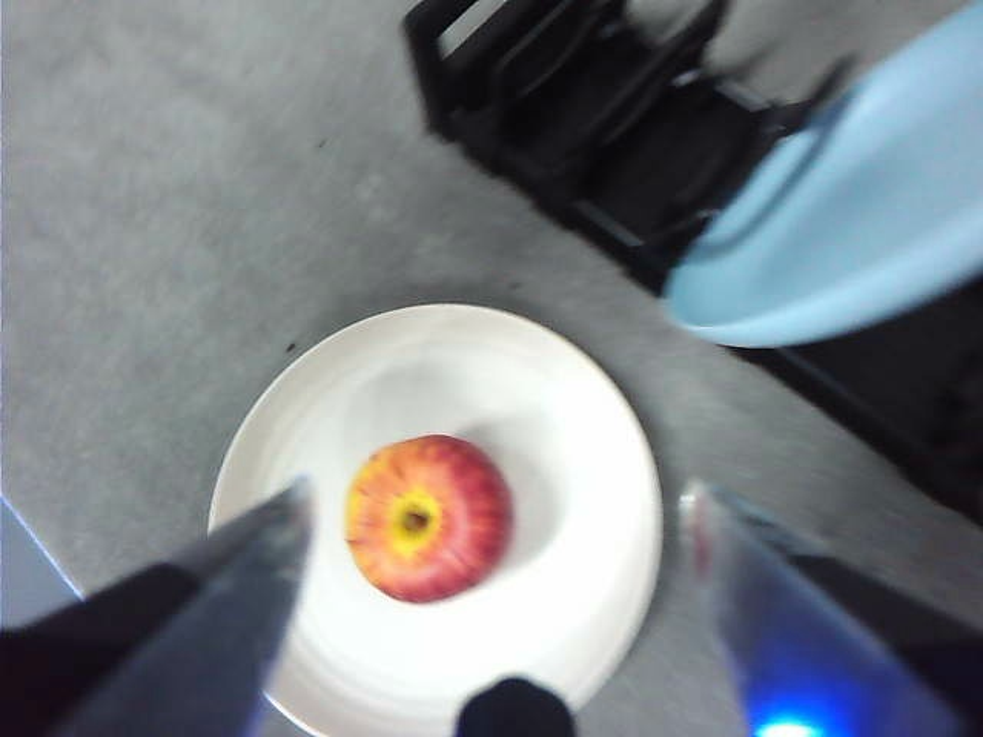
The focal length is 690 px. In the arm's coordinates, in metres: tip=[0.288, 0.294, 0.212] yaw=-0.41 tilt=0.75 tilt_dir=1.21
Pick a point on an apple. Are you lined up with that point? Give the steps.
Apple: at (427, 507)
Going straight down, the gripper lands at: (518, 581)
Gap right in the picture ~ -0.033 m
Gap up in the picture ~ 0.021 m
Picture right, in the arm's axes = (cos(yaw), sin(yaw)) = (cos(-0.41), sin(-0.41)) = (0.917, -0.399)
Picture up, in the arm's axes = (-sin(yaw), cos(yaw)) = (0.399, 0.917)
Move = gap right * picture right + gap up * picture up = -0.033 * (0.917, -0.399) + 0.021 * (0.399, 0.917) = (-0.022, 0.032) m
Target = tip + move = (0.288, 0.294) + (-0.022, 0.032) = (0.266, 0.326) m
Distance to move = sqrt((-0.022)**2 + 0.032**2) = 0.039 m
Lined up (within 0.02 m)? 0.039 >= 0.02, so no
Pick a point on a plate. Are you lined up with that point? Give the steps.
Plate: at (374, 667)
Going straight down, the gripper lands at: (518, 581)
Gap right in the picture ~ -0.063 m
Gap up in the picture ~ -0.036 m
Picture right, in the arm's axes = (cos(yaw), sin(yaw)) = (cos(-0.41), sin(-0.41)) = (0.917, -0.399)
Picture up, in the arm's axes = (-sin(yaw), cos(yaw)) = (0.399, 0.917)
Move = gap right * picture right + gap up * picture up = -0.063 * (0.917, -0.399) + (-0.036) * (0.399, 0.917) = (-0.072, -0.008) m
Target = tip + move = (0.288, 0.294) + (-0.072, -0.008) = (0.216, 0.286) m
Distance to move = sqrt((-0.072)**2 + (-0.008)**2) = 0.072 m
Lined up (within 0.02 m)? 0.072 >= 0.02, so no
